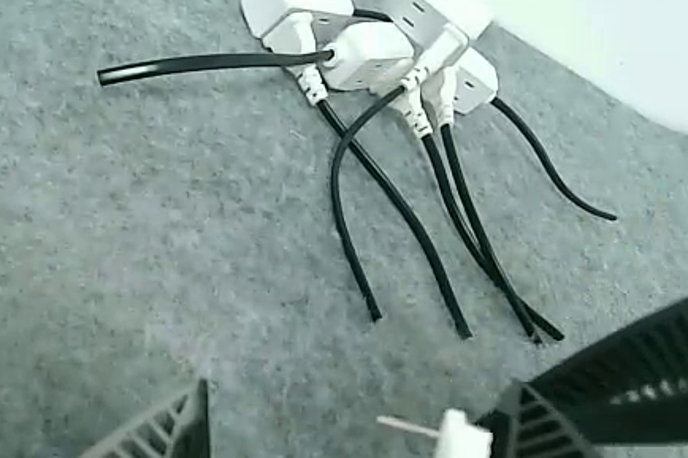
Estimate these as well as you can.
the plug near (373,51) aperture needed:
32 mm
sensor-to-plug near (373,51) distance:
340 mm
